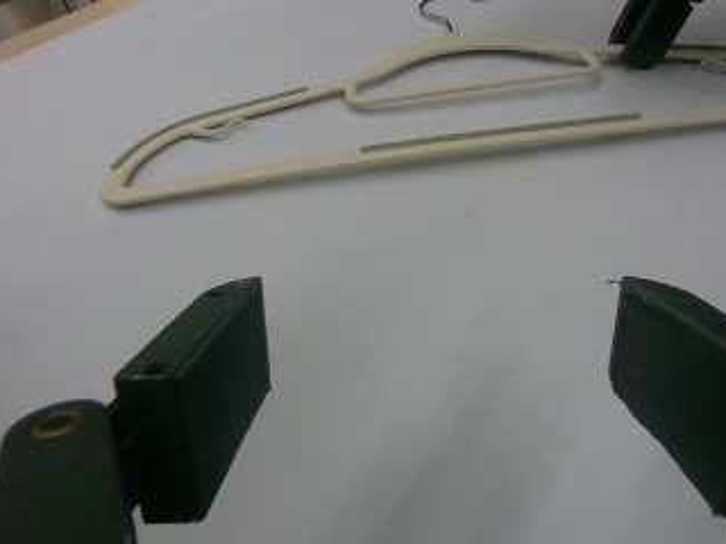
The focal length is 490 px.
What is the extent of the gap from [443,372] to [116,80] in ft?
0.963

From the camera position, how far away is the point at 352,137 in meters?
0.273

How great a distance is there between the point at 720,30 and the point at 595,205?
21.5 centimetres

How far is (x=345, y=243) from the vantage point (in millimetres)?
223

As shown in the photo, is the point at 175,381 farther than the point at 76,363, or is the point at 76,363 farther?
the point at 76,363

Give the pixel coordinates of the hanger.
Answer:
(488, 137)

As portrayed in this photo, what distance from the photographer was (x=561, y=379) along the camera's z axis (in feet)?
0.563

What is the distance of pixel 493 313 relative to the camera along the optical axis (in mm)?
192

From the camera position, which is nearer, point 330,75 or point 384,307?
point 384,307

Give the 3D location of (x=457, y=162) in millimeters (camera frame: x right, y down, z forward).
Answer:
(49, -57, 253)

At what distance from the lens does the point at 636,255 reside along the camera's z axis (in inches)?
8.03

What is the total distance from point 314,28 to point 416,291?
250mm

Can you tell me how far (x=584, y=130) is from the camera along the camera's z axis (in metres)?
0.258

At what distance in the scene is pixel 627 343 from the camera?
0.092 m

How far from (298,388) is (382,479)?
45mm

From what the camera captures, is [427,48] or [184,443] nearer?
[184,443]

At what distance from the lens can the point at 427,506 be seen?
150mm

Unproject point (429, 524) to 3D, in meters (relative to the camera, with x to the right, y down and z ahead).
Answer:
(0.020, 0.077, 0.147)
